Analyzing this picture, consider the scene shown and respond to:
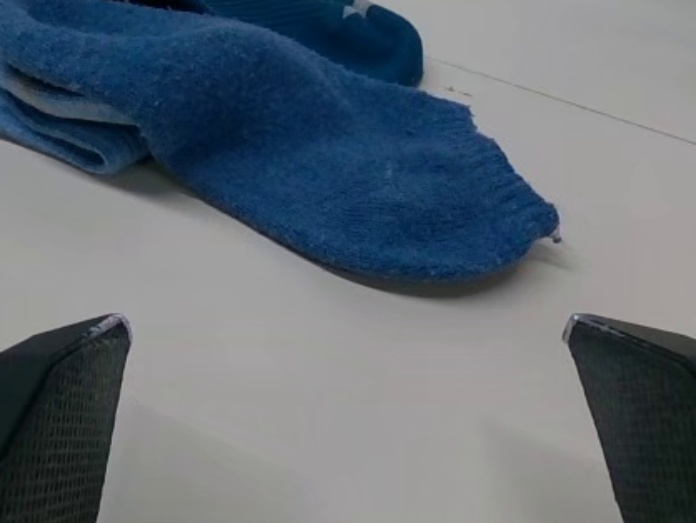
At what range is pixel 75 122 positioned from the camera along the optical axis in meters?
0.174

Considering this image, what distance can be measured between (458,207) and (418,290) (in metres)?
0.026

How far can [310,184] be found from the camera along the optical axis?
18.1cm

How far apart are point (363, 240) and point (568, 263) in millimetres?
63

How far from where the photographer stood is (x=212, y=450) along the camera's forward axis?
122 millimetres

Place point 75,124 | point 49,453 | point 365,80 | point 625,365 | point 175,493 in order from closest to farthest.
point 49,453 → point 625,365 → point 175,493 → point 75,124 → point 365,80

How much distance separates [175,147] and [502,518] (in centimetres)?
11.7

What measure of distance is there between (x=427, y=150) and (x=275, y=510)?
0.115m

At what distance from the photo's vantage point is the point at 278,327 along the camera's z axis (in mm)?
149

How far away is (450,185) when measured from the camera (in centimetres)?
18.0

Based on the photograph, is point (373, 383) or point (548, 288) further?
point (548, 288)

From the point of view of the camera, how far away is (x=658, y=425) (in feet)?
0.267

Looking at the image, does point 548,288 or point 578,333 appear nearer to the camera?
point 578,333

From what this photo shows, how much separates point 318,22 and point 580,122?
108 mm

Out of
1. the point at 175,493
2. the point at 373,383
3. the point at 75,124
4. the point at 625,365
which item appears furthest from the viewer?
the point at 75,124

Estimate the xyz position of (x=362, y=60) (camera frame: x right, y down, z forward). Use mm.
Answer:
(5, -76, 249)

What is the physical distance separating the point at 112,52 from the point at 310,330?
3.25 inches

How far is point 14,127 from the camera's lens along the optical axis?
0.181 metres

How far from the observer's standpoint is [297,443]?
0.127 m

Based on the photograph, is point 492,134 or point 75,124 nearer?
point 75,124

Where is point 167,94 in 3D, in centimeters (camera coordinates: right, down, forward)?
(-4.5, -4.1, 15.8)

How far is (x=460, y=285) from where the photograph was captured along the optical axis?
0.564 ft

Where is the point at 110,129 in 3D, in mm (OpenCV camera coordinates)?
(-64, -36, 172)
